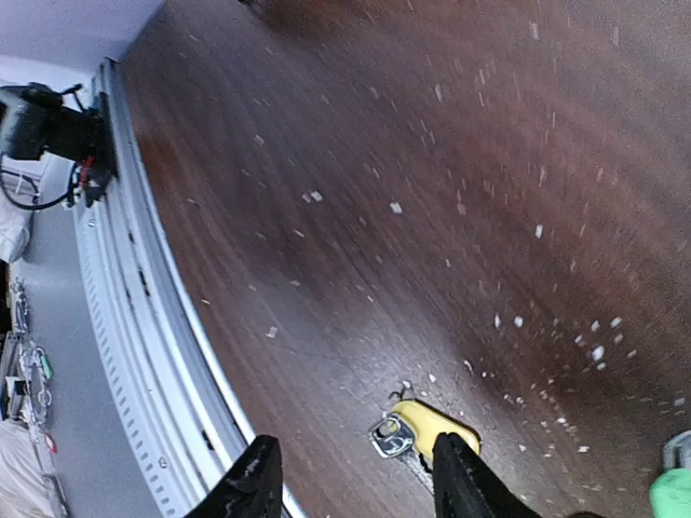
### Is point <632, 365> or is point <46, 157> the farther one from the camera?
Point <46, 157>.

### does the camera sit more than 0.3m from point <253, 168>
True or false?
False.

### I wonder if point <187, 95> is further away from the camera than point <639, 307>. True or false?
True.

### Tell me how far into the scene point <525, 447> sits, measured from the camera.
Approx. 0.138m.

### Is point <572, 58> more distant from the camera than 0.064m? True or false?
True.

